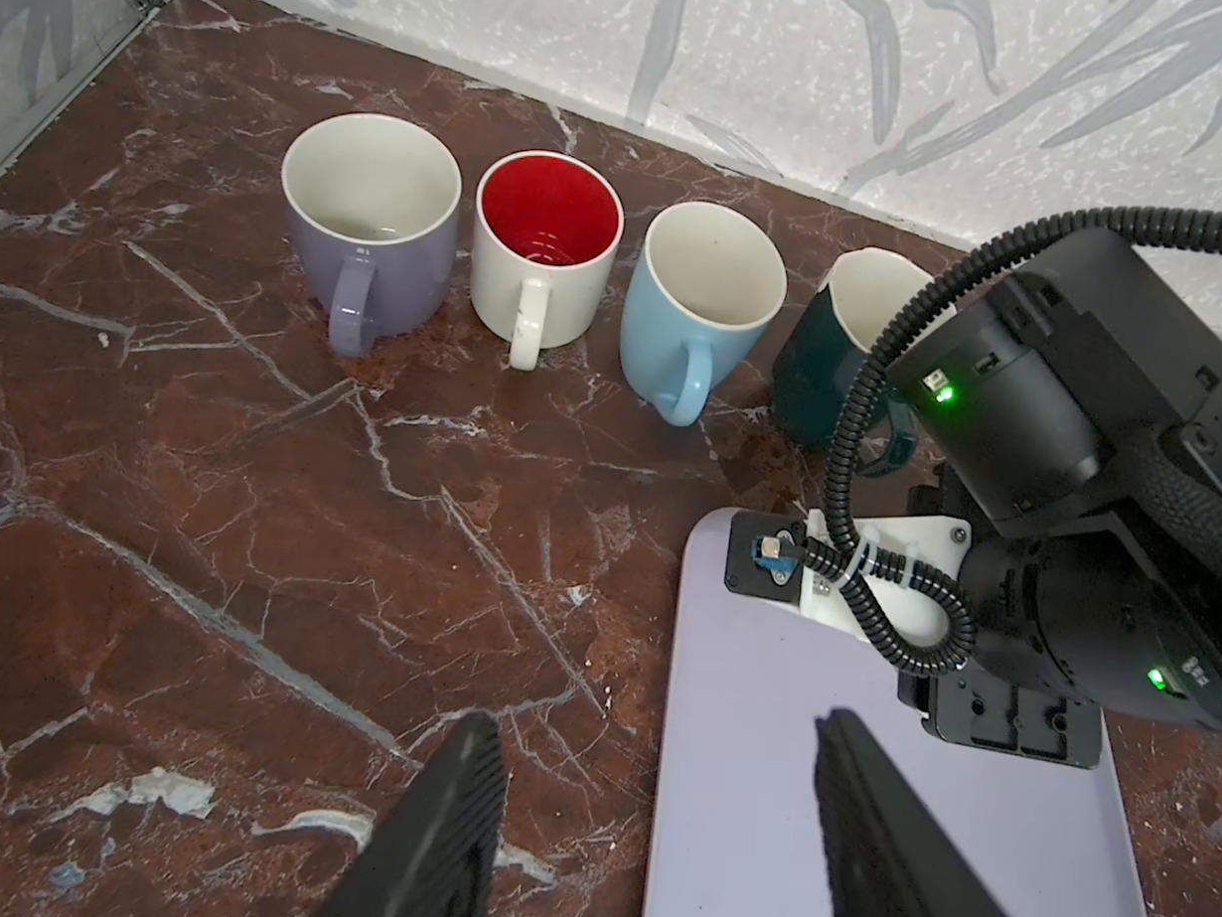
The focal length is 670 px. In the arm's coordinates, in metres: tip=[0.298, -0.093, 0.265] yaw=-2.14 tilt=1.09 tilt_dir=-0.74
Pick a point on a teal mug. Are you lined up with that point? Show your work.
Teal mug: pixel (870, 282)
Where the gripper would land if lowered straight down: (474, 828)
Error right in the picture ~ 0.180 m
Error up in the picture ~ 0.247 m
Picture right, in the arm's axes = (cos(yaw), sin(yaw)) = (cos(-2.14), sin(-2.14)) = (-0.539, -0.842)
Picture up, in the arm's axes = (-sin(yaw), cos(yaw)) = (0.842, -0.539)
Move = error right * picture right + error up * picture up = 0.180 * (-0.539, -0.842) + 0.247 * (0.842, -0.539) = (0.111, -0.285) m
New position = tip + move = (0.298, -0.093) + (0.111, -0.285) = (0.409, -0.378) m
Distance to move = sqrt(0.111**2 + (-0.285)**2) = 0.306 m
Lined up (within 0.02 m)? 0.306 >= 0.02, so no
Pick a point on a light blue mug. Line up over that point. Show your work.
Light blue mug: pixel (710, 278)
Where the gripper would land if lowered straight down: (474, 828)
Error right in the picture ~ 0.098 m
Error up in the picture ~ 0.264 m
Picture right, in the arm's axes = (cos(yaw), sin(yaw)) = (cos(-2.14), sin(-2.14)) = (-0.539, -0.842)
Picture up, in the arm's axes = (-sin(yaw), cos(yaw)) = (0.842, -0.539)
Move = error right * picture right + error up * picture up = 0.098 * (-0.539, -0.842) + 0.264 * (0.842, -0.539) = (0.169, -0.225) m
New position = tip + move = (0.298, -0.093) + (0.169, -0.225) = (0.467, -0.318) m
Distance to move = sqrt(0.169**2 + (-0.225)**2) = 0.281 m
Lined up before the move (within 0.02 m)? 0.281 >= 0.02, so no
